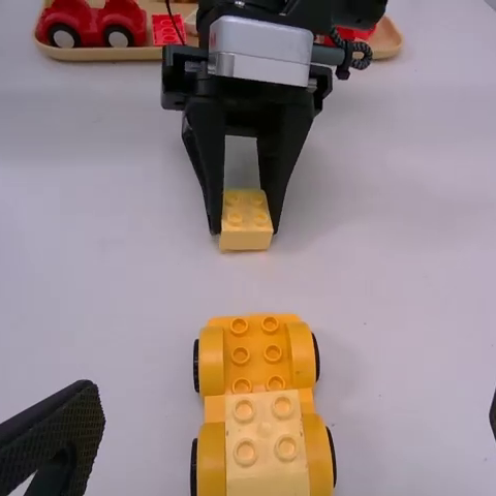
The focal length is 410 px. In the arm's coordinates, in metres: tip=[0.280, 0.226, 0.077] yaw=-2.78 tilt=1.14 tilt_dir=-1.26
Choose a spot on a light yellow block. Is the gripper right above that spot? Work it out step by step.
Light yellow block: pixel (267, 439)
Where the gripper would land: (273, 471)
Error right in the image ≈ -0.003 m
Error up in the image ≈ 0.012 m
Image right, in the arm's axes = (cos(yaw), sin(yaw)) = (cos(-2.78), sin(-2.78)) = (-0.935, -0.354)
Image up, in the arm's axes = (-sin(yaw), cos(yaw)) = (0.354, -0.935)
Move = error right × image right + error up × image up = -0.003 × (-0.935, -0.354) + 0.012 × (0.354, -0.935) = (0.007, -0.010) m
Target = tip + move = (0.280, 0.226) + (0.007, -0.010) = (0.287, 0.216) m
Length of the move = √(0.007² + (-0.010)²) = 0.012 m
Lined up (within 0.02 m)? 0.012 < 0.02, so yes
